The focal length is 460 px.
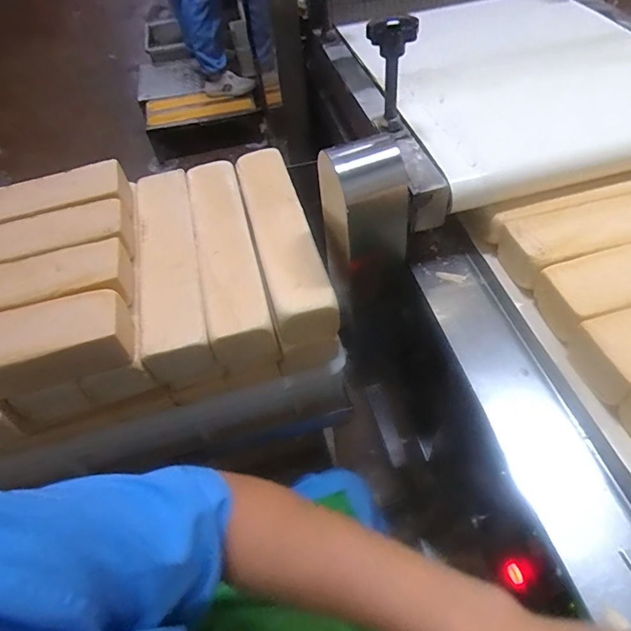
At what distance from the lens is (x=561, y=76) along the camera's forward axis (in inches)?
29.62

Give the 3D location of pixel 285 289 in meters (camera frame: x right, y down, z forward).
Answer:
(-0.037, -0.032, 0.565)

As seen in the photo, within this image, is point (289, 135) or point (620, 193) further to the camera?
point (289, 135)

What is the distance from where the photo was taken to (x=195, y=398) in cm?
63.2

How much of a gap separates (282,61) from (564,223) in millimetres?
750

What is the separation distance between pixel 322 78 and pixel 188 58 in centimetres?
196.9

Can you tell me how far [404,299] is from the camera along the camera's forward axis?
65.7 cm

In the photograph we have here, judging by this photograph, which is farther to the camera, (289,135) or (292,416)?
(289,135)

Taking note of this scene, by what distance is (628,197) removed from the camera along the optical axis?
1.882 ft

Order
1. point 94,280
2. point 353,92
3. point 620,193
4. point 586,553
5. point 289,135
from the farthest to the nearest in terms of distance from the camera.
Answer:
point 289,135, point 353,92, point 620,193, point 94,280, point 586,553

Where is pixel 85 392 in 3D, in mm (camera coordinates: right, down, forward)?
(-268, 89, 534)

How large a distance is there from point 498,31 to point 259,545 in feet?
3.01

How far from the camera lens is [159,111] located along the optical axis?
2.11 m

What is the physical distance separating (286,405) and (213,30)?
219.4 centimetres

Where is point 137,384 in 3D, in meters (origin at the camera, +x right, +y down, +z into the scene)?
(-0.211, 0.081, 0.547)

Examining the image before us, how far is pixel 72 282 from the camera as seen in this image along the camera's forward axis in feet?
1.73

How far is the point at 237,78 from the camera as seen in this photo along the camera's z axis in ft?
7.72

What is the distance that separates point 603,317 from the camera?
1.531 feet

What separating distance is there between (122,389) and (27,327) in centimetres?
12.2

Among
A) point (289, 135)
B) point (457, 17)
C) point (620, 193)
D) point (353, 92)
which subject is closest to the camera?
point (620, 193)

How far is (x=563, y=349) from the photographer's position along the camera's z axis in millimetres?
508

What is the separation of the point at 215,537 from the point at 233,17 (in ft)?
8.94

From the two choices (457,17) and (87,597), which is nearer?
(87,597)
